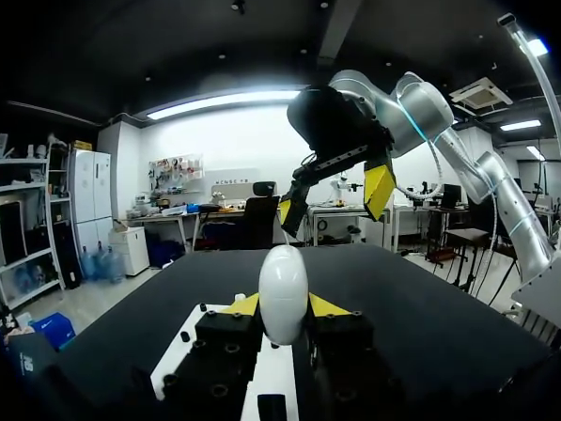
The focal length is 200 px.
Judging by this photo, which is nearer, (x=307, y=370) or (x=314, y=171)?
(x=307, y=370)

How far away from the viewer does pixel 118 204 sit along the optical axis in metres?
2.545

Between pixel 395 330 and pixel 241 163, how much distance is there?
10.198 ft

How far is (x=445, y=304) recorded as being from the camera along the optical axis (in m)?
0.224

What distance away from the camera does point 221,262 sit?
54.8 cm

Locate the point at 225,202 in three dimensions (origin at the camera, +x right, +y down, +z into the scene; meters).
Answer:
(-0.862, -0.129, 3.005)

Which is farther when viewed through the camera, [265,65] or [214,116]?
[214,116]

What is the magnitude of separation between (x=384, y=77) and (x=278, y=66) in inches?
69.09

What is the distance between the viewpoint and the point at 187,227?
2.916 m

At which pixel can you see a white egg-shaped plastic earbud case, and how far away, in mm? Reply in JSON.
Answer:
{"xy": [283, 289], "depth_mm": 79}

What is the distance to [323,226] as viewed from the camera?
275.4 cm

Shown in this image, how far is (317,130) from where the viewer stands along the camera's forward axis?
0.700ft

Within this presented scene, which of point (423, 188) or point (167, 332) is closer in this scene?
point (167, 332)

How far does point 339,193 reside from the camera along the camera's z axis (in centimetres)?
271.2

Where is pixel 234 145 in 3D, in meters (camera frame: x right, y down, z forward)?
(-0.753, -1.069, 3.061)

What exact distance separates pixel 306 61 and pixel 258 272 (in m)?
3.204

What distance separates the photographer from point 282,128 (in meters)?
3.048

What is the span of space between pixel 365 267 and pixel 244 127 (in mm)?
3121
